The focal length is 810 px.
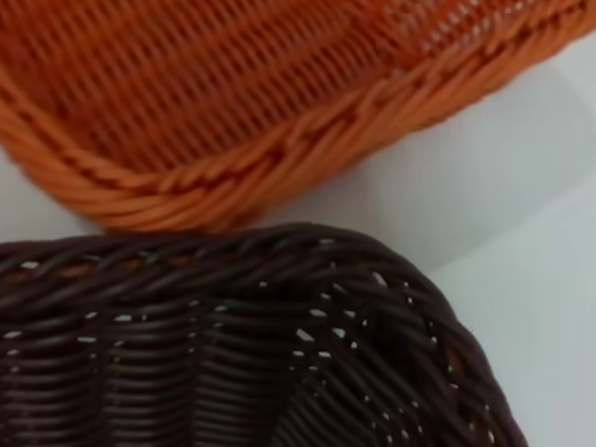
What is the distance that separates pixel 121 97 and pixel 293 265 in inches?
5.53

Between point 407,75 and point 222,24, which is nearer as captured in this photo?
point 407,75

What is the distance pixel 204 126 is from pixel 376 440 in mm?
141

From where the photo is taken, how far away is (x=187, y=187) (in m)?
0.20

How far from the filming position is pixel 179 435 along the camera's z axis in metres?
0.23

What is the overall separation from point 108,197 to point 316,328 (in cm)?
6.2

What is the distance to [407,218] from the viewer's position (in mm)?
308

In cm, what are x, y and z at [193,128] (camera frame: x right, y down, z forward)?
(-3.8, -3.5, 30.1)

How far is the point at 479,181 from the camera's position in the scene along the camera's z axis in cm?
32.2

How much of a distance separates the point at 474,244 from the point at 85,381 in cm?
16.4

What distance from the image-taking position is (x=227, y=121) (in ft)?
1.00

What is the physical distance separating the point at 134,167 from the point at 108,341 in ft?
0.36

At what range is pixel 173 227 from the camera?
19.3 centimetres

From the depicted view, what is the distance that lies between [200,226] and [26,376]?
5.4 centimetres

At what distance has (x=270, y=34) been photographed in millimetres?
328

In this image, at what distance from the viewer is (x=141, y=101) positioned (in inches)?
11.92

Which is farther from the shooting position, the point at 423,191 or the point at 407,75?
the point at 423,191

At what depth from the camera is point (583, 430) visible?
0.28 meters

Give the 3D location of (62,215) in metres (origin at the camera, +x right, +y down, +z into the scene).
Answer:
(-0.081, -0.003, 0.282)

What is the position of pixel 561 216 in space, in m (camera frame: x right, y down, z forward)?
(0.104, -0.003, 0.321)
